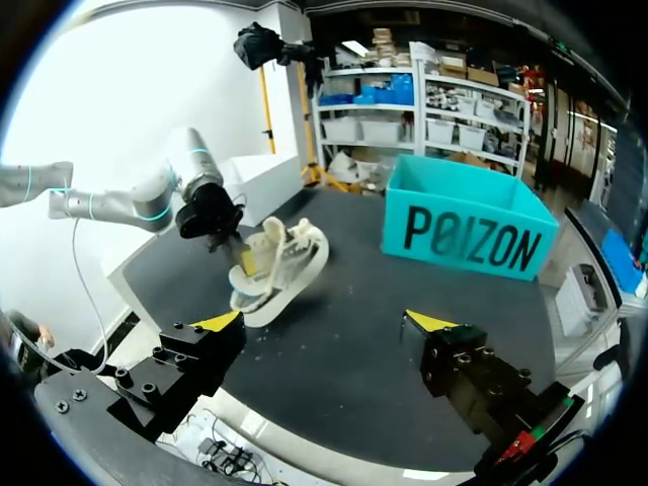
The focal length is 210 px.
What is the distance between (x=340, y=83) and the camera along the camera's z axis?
2023 mm

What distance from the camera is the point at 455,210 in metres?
0.34

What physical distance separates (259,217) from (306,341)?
1.410ft

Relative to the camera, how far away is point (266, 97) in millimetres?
1369

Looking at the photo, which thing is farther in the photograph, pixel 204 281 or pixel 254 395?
pixel 204 281

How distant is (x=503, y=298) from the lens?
312mm

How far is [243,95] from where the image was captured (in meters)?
1.52

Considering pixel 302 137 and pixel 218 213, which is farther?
pixel 302 137

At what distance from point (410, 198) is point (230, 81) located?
6.251ft

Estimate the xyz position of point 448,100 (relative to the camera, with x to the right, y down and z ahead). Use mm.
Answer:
(1160, -1337, 1483)

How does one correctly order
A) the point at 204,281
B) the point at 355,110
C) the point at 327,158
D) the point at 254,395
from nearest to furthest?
the point at 254,395 → the point at 204,281 → the point at 355,110 → the point at 327,158

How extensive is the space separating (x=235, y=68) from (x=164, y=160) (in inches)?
68.95

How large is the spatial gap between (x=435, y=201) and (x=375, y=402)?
34.0 cm

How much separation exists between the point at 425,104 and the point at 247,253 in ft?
7.08

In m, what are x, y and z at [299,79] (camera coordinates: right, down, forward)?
(-0.305, -1.787, 1.879)

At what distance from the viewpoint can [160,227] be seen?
366mm

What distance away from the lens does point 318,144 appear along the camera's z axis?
243.4cm

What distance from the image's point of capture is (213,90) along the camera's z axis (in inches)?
49.19

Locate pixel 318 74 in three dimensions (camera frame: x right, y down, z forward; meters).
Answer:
(-0.084, -1.690, 1.704)

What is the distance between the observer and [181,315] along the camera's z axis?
0.36m

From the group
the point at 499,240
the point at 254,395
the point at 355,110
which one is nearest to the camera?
the point at 254,395

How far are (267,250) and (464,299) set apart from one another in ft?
1.25

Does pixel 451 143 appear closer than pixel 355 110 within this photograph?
Yes
